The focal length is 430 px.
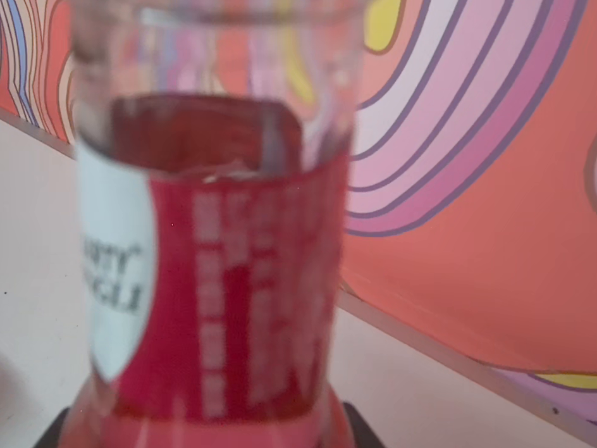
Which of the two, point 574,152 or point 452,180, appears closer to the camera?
point 574,152

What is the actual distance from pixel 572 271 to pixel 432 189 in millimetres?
93

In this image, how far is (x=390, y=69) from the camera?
0.300 metres

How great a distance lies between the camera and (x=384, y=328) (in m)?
0.363

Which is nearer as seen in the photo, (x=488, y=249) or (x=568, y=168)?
(x=568, y=168)

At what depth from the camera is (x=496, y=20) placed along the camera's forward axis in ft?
0.874

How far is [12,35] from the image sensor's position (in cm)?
44.1

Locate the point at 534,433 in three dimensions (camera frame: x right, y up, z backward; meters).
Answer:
(0.147, -0.124, -0.323)

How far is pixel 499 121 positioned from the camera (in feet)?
0.951

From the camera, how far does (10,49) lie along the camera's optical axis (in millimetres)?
452

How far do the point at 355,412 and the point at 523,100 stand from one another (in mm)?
253

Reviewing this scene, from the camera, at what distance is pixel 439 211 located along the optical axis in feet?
1.083

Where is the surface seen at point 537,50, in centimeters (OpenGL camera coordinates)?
(13.2, 9.3, -26.6)

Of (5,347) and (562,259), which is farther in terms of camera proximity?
(562,259)

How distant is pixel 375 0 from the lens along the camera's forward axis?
0.284m

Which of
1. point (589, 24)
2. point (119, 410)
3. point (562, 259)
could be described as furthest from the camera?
point (562, 259)

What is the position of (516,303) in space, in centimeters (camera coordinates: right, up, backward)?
(14.6, -4.9, -33.7)

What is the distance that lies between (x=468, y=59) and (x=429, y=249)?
130 millimetres

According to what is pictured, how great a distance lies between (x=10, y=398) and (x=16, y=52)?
400 mm

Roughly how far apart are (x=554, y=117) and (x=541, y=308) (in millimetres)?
123

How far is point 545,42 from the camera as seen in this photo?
26.3cm

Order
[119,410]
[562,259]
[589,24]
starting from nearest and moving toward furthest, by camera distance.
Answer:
[119,410], [589,24], [562,259]

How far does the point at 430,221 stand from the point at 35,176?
36.9 centimetres
